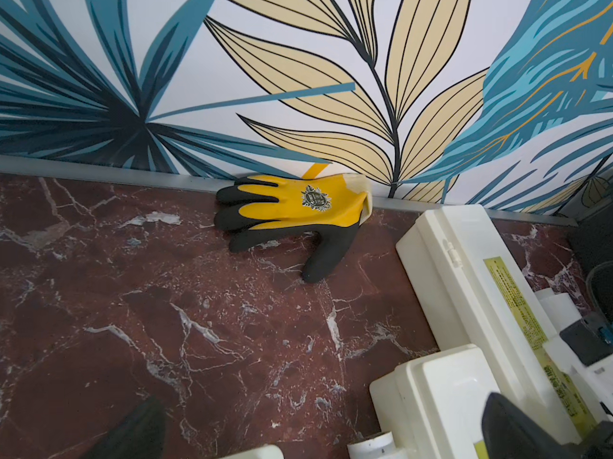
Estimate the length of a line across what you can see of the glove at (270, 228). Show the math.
Actual span ≈ 15.7 cm
Edges: (223, 230), (358, 227)
Span in pixels = √((358 - 223)² + (230 - 227)²) = 135 px
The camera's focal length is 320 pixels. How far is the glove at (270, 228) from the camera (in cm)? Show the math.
Depth = focal length × actual span / span in pixels = 320 × 15.7 / 135 = 37.2 cm
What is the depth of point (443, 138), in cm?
44.7
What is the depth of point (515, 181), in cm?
57.2
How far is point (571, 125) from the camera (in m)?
0.483
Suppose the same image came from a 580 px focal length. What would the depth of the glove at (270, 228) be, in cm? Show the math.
Depth = focal length × actual span / span in pixels = 580 × 15.7 / 135 = 67.5 cm
